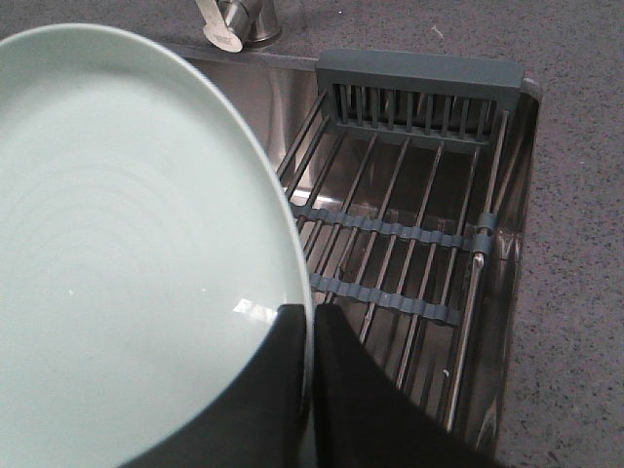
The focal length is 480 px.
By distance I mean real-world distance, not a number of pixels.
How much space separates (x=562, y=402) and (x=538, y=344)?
3.3 cm

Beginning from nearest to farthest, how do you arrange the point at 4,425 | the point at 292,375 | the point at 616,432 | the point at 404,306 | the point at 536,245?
1. the point at 292,375
2. the point at 4,425
3. the point at 616,432
4. the point at 536,245
5. the point at 404,306

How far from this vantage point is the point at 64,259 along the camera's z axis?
170 mm

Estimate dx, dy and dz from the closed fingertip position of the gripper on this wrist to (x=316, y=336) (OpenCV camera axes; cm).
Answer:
(0.1, -0.6, -2.0)

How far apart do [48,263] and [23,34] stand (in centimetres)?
8.0

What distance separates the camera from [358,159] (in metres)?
0.500

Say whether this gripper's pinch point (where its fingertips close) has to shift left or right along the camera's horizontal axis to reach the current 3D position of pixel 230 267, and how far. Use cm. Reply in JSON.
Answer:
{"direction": "left", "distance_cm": 2.6}

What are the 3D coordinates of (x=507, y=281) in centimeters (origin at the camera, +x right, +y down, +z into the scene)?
(13.0, 4.0, 32.3)

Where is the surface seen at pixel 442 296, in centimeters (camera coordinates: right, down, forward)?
(10.5, 6.1, 39.0)

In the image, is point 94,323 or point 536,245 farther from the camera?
point 536,245

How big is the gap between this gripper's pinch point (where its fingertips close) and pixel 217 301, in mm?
42

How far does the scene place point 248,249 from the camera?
5.87 inches

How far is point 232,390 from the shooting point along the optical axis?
78mm

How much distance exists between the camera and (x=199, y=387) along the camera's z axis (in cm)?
14.6

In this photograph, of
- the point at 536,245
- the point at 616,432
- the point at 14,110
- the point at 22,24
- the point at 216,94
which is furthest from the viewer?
the point at 22,24

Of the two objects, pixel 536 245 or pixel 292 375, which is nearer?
pixel 292 375

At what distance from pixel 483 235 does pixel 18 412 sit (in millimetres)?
294

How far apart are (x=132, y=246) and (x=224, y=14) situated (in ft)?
1.191

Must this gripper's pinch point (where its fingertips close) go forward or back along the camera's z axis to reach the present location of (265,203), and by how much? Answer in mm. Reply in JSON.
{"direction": "forward", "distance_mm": 26}

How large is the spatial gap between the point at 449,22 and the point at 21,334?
0.493 m

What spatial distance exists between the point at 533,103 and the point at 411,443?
0.422 m

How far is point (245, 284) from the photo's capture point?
0.149 metres

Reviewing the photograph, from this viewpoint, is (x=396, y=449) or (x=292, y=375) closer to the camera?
(x=396, y=449)

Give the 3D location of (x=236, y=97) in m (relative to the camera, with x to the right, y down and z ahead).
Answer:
(-0.093, -0.151, 0.584)

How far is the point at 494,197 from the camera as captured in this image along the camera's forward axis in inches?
15.23

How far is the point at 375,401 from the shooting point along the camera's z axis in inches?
2.97

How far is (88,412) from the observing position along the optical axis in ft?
0.507
